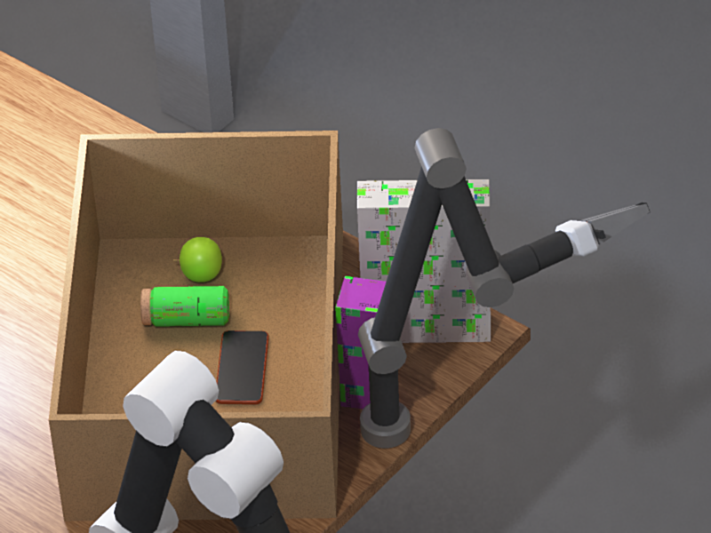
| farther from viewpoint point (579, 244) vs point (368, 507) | point (368, 507) |
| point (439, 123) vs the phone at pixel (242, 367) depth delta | 4 feet |
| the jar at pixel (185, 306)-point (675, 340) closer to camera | the jar at pixel (185, 306) |
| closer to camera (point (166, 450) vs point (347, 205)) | point (166, 450) |
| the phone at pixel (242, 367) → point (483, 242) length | 2 feet |
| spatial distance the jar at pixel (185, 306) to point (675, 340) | 4 feet |
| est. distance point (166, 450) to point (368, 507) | 4 feet |
